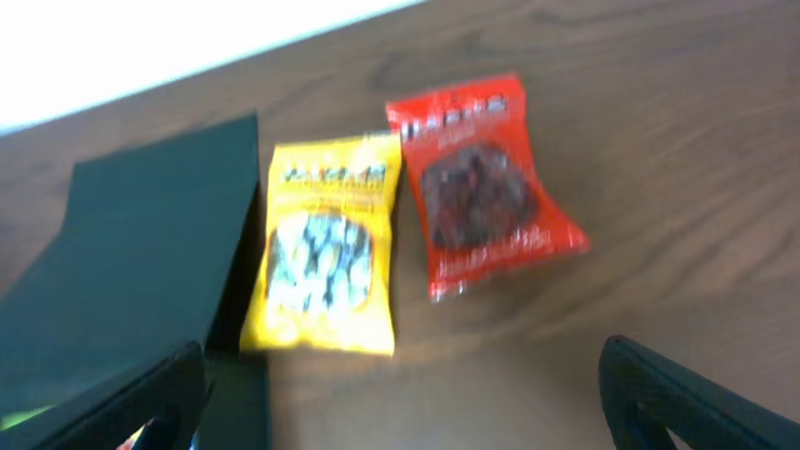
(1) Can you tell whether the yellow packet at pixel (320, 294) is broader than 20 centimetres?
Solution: No
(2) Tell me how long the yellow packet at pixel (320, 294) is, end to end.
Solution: I'd put the yellow packet at pixel (320, 294) at 16.9 centimetres.
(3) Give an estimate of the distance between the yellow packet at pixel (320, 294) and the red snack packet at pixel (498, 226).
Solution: My estimate is 13.3 centimetres.
